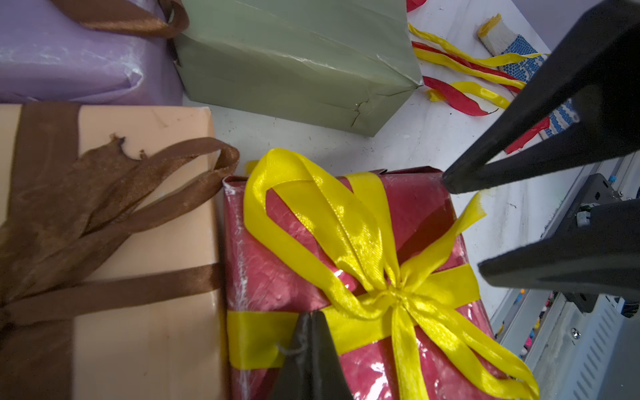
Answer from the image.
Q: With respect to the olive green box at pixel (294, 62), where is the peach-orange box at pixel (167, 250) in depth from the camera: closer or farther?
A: closer
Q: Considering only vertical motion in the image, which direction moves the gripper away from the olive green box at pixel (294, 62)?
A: down
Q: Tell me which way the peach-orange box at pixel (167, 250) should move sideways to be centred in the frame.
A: right
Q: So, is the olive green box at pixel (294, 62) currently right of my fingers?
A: No.
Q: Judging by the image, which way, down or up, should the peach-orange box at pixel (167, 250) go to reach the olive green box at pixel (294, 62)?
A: up
